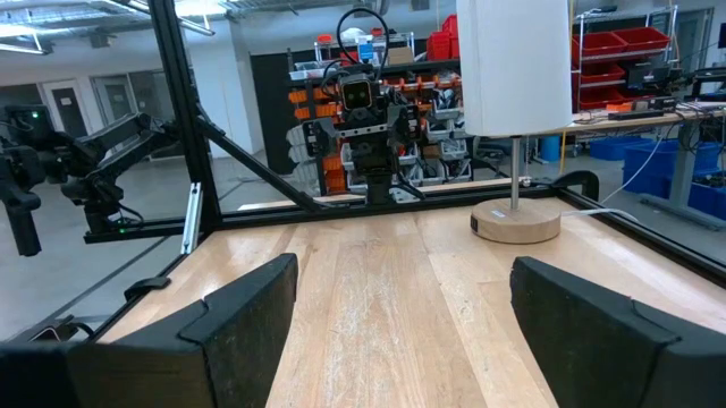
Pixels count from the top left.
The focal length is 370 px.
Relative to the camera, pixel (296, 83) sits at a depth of 2.641 metres.
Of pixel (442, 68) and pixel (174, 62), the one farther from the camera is pixel (442, 68).
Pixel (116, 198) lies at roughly 0.780 metres from the camera.
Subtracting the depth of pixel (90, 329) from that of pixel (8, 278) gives 2.312 metres.
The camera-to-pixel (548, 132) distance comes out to 0.518 metres.
